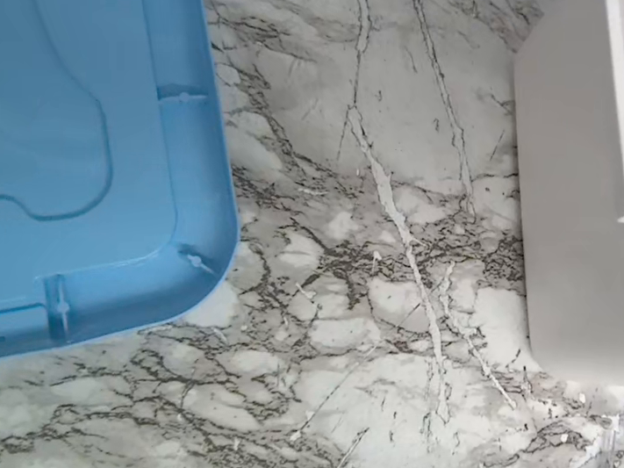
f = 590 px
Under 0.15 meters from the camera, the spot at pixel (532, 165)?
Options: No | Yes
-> No
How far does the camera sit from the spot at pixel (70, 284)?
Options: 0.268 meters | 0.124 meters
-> 0.268 meters
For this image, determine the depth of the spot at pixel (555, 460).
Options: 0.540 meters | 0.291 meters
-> 0.291 meters
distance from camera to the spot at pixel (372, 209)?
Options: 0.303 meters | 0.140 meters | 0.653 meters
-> 0.303 meters
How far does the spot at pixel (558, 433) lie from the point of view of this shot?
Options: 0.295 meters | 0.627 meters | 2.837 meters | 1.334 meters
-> 0.295 meters
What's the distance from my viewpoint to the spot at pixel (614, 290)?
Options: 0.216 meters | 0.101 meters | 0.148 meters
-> 0.216 meters
